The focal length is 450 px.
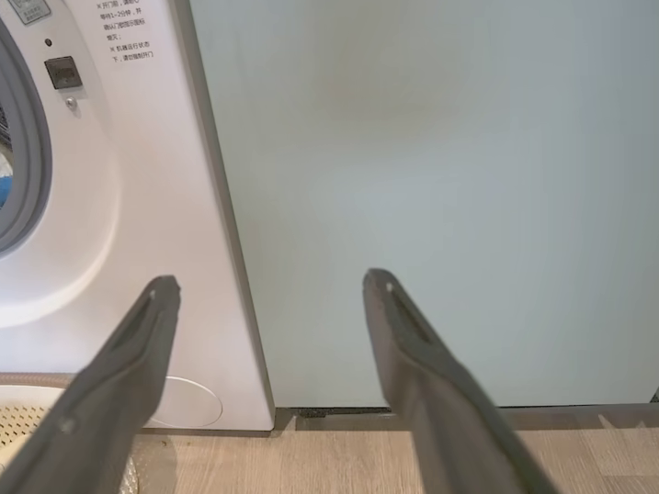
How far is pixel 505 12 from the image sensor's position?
0.932 ft

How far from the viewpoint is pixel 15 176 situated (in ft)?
1.202

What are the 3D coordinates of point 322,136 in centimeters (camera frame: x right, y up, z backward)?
(-0.6, 8.1, -33.1)

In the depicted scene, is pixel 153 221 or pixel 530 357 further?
pixel 530 357

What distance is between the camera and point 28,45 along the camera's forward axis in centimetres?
30.0

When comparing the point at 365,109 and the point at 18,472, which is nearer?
the point at 18,472

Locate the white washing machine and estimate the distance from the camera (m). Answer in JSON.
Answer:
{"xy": [119, 248], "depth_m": 0.392}

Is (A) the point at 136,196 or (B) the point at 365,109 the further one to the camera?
(A) the point at 136,196

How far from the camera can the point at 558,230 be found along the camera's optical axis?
389mm

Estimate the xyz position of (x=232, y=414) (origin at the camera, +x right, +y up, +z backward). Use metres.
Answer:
(-0.122, -0.212, -0.559)

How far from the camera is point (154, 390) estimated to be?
84 mm

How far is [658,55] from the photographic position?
0.304 metres

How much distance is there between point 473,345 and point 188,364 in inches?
12.06

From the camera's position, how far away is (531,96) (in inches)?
12.54

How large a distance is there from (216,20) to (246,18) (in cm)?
2.0

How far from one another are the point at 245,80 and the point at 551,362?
16.37 inches

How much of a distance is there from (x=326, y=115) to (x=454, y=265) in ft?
0.592

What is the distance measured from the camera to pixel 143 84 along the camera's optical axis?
11.89 inches
